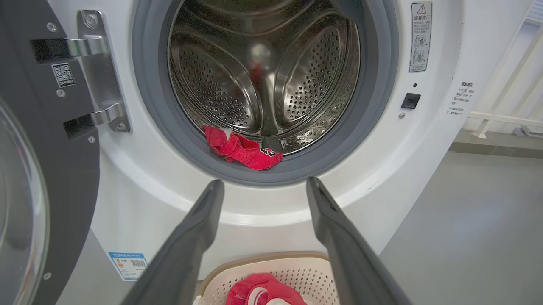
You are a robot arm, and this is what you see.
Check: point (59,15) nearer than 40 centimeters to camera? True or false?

true

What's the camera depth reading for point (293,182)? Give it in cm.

roughly 33.8 centimeters

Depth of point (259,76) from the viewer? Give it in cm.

roughly 53.7 centimeters

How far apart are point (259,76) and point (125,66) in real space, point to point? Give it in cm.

roughly 35.4 centimeters

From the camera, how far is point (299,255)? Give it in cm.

roughly 40.2 centimeters

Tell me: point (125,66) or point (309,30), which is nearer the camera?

point (125,66)

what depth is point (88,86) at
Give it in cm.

roughly 20.5 centimeters

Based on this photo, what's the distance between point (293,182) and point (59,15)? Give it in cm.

roughly 34.0 centimeters

